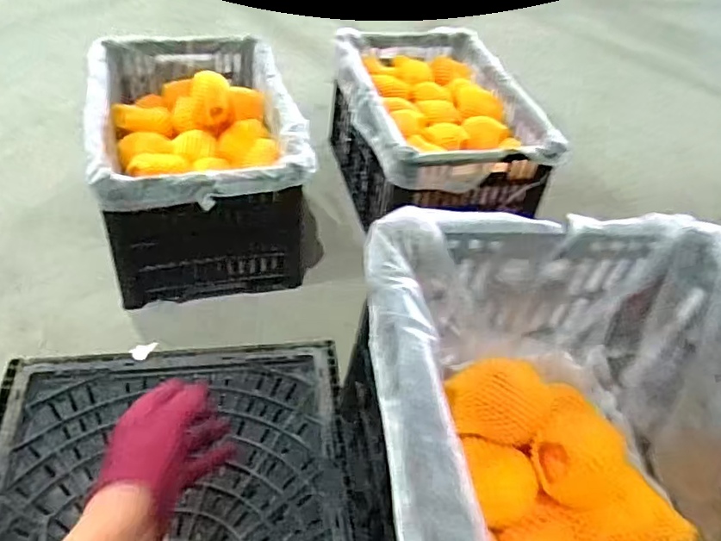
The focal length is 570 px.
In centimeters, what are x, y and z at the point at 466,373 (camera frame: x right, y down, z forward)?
(10.6, 10.3, 57.1)

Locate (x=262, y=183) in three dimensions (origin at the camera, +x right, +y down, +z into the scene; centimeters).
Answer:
(-16.0, -14.1, 93.0)

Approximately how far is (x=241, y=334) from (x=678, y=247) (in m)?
0.786

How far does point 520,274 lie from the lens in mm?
557

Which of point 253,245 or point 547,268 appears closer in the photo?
point 547,268

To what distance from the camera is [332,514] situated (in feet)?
1.961

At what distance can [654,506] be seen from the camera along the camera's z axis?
552mm

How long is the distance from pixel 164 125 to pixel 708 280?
3.301 feet

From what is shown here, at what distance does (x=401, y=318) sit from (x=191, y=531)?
34.2cm

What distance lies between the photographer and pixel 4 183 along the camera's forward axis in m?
1.299

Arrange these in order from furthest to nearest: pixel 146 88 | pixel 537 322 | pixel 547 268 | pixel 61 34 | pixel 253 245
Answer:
1. pixel 61 34
2. pixel 146 88
3. pixel 253 245
4. pixel 537 322
5. pixel 547 268

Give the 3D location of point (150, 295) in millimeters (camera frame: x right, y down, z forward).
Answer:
(-386, 45, 1045)

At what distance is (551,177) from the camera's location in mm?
1169

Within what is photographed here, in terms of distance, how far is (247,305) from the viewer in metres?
1.108

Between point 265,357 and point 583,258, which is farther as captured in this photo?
point 265,357

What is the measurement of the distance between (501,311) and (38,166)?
3.996ft

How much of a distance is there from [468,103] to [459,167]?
288 millimetres

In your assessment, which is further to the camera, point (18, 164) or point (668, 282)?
point (18, 164)

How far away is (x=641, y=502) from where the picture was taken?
556mm

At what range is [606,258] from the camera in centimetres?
56.1

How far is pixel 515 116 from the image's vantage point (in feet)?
4.039

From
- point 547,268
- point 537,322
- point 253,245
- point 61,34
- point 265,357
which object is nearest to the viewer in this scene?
point 547,268

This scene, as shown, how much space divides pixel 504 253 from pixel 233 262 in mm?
664
